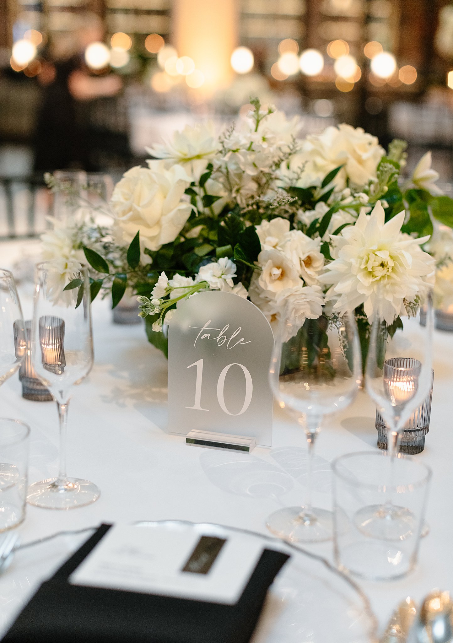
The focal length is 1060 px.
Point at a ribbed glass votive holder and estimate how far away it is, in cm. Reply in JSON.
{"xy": [410, 427], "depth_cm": 112.9}
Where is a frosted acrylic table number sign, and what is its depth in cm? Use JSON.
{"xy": [220, 373], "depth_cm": 114.9}
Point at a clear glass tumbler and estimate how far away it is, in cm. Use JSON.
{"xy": [376, 492], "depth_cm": 88.8}
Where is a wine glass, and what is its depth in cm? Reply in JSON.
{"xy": [396, 397], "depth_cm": 99.8}
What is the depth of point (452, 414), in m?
1.250
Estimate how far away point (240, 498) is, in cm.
103.7
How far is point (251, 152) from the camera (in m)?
1.268
